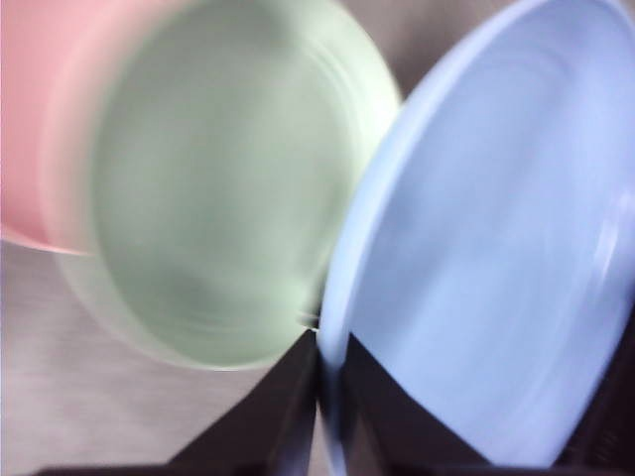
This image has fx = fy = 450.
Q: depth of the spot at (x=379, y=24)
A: About 33.7 centimetres
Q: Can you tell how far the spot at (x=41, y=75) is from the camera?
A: About 27.0 centimetres
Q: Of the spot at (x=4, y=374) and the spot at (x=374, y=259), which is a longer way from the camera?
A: The spot at (x=4, y=374)
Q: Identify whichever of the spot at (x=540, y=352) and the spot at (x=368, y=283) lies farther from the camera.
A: The spot at (x=540, y=352)
